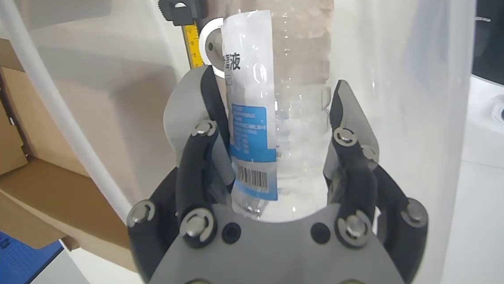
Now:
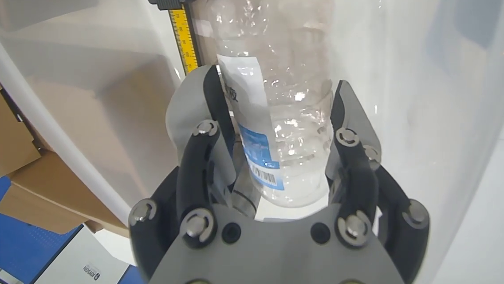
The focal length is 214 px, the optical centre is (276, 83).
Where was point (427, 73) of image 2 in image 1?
[409, 75]
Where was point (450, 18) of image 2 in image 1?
[426, 24]
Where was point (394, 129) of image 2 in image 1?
[382, 130]
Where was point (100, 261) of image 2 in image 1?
out of view
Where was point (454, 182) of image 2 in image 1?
[443, 186]
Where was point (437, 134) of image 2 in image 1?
[423, 135]
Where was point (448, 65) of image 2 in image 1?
[427, 67]
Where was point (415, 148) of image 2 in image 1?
[403, 151]
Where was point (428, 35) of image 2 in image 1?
[408, 40]
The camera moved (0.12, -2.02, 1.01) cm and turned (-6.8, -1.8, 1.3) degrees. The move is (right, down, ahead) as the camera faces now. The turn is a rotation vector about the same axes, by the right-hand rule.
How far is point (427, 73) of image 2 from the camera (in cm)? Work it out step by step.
In image 1: (409, 75)
Lens distortion: small
Corrected for the turn = (409, 75) rotated by (6.8, 1.8, -1.3) degrees = (420, 46)
Parallax in y = 46 - 73 = -27 px
Pixels from centre = 46 - 83 = -37 px
Depth = (focal length * move down - pixels from centre * move ahead) / parallax = (214 * (-2.02) - (-37) * 1.01) / (-27) = (-432.28 - (-37.37)) / (-27) = -394.91 / (-27) = 14.6 cm
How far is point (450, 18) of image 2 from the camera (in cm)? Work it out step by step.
In image 1: (426, 24)
Lens distortion: too large to triangulate
Depth ~ 12.6 cm
